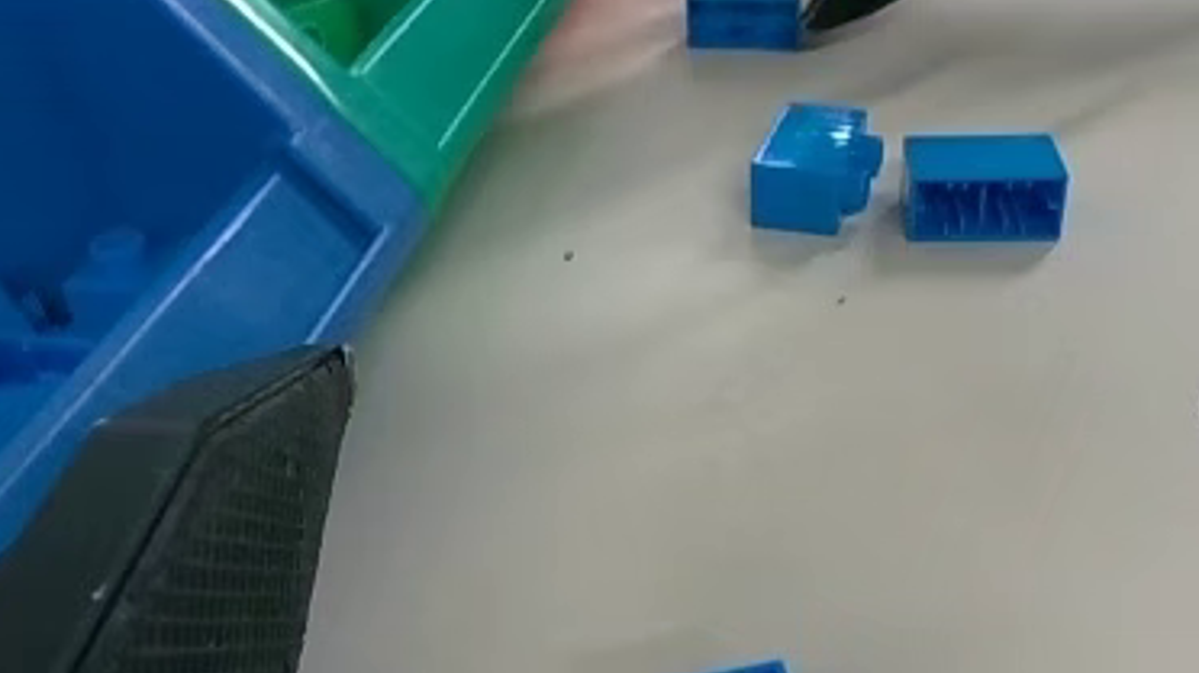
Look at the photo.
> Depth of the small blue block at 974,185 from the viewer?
27.2 cm
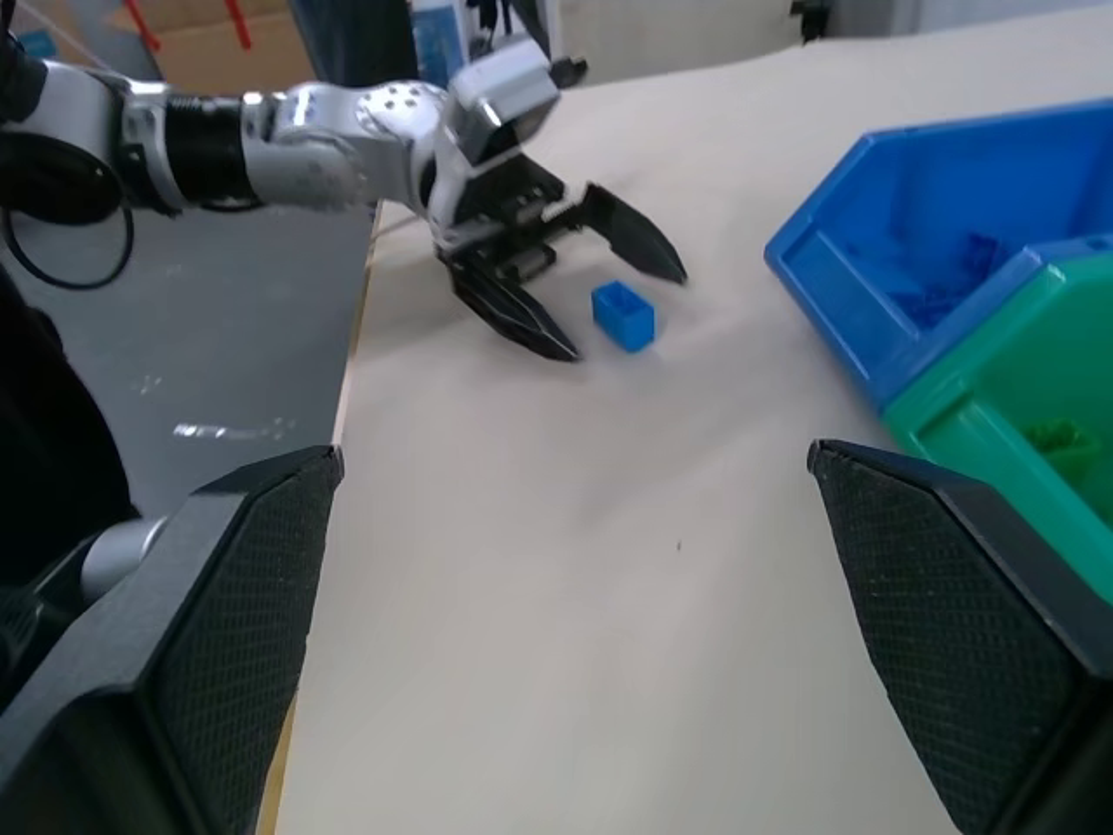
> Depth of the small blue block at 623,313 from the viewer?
33.1 cm
